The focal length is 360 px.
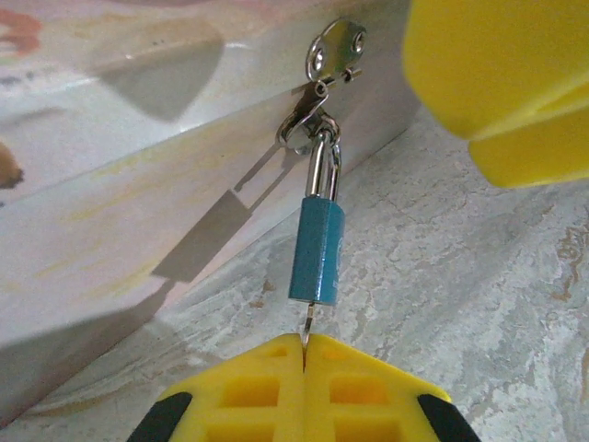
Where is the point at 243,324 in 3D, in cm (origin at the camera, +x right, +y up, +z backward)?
(-1.8, -3.4, -11.8)

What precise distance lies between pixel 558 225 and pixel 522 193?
23 mm

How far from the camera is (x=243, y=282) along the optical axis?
127 mm

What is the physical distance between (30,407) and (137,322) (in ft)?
0.103

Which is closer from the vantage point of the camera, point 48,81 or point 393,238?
point 48,81

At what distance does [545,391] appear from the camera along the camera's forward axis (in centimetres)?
12.5

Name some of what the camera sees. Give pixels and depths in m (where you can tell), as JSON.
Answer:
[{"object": "marble-patterned table", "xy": [479, 305], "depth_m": 0.141}, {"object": "padlock", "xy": [315, 250], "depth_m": 0.087}, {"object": "key", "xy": [307, 324]}, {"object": "small clasp", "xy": [331, 48], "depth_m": 0.079}]

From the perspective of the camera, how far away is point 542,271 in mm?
159

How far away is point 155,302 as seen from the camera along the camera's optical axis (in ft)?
0.351

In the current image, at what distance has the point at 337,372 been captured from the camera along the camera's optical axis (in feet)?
0.233

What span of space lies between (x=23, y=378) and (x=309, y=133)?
0.090 m

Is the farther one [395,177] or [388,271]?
[395,177]

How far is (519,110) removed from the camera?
0.159 ft

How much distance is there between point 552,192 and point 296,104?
0.176 meters

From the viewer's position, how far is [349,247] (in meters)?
0.145

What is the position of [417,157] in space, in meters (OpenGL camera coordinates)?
(0.062, 0.034, -0.190)

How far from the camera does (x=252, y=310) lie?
121 mm

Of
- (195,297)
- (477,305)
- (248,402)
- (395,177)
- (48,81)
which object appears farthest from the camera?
(395,177)
